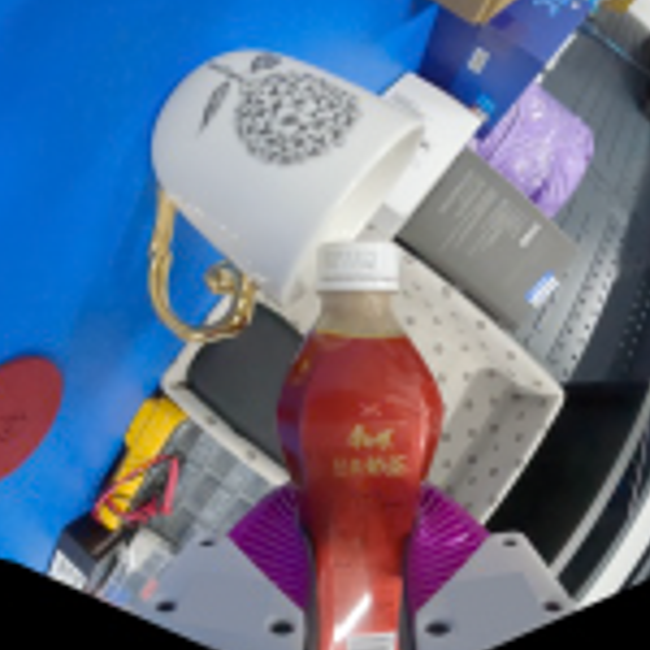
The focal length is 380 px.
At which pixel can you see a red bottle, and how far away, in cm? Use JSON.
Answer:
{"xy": [361, 452], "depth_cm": 9.3}

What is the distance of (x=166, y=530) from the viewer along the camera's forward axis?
0.402m

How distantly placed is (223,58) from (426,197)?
1.087 feet

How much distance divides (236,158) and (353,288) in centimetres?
5.2

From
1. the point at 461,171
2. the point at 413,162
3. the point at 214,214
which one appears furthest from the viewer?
the point at 461,171

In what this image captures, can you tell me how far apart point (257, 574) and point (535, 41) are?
1.271ft

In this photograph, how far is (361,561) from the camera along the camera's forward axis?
0.100 meters

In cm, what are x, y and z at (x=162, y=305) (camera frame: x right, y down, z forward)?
(-5.8, -0.7, 12.6)

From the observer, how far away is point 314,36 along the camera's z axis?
15.7cm

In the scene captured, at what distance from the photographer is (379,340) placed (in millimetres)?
100

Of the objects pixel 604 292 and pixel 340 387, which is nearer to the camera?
pixel 340 387

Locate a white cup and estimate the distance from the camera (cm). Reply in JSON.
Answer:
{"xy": [301, 158], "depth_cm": 9.8}

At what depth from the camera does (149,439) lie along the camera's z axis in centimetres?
31.3

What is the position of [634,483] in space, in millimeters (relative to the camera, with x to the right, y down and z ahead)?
(428, 224, 355)

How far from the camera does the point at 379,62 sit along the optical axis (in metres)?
0.248

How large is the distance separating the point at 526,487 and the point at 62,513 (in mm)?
575

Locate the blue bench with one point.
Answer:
(41, 149)

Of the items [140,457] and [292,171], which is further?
[140,457]

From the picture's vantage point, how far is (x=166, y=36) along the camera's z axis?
8.8 cm

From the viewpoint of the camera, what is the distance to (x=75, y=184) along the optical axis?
4.14 inches
